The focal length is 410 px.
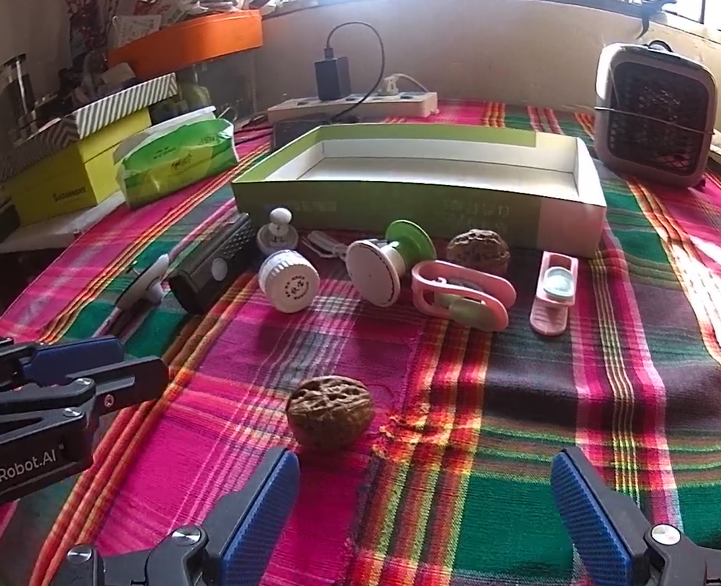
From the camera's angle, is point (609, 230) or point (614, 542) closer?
point (614, 542)

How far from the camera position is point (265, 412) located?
0.15 meters

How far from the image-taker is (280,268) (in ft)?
0.62

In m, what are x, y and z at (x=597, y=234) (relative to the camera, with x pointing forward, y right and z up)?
(0.199, 0.130, 0.036)

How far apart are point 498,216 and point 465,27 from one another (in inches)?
21.05

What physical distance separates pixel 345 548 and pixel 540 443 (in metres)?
0.08

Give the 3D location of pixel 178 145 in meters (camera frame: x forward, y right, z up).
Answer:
(0.406, -0.208, 0.170)

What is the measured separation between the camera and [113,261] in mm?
297

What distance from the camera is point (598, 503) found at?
2.72 inches

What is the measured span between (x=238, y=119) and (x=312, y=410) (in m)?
0.71

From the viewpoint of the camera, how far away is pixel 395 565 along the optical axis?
100 mm

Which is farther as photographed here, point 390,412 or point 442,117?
point 442,117

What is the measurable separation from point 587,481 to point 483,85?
0.68 m

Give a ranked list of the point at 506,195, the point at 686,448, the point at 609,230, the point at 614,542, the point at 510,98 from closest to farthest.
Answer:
the point at 614,542 < the point at 686,448 < the point at 506,195 < the point at 609,230 < the point at 510,98

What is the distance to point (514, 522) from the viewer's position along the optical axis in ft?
0.34

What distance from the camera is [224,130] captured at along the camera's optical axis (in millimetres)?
411

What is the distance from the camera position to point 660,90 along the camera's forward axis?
0.839ft

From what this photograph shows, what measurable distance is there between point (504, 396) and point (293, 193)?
0.595ft

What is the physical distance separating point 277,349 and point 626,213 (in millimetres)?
262

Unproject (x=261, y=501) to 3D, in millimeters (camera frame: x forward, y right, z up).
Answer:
(83, -24, -47)

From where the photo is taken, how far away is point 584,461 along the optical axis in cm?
8.4

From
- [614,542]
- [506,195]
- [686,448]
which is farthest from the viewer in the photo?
[506,195]

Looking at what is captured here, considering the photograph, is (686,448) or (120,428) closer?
(686,448)
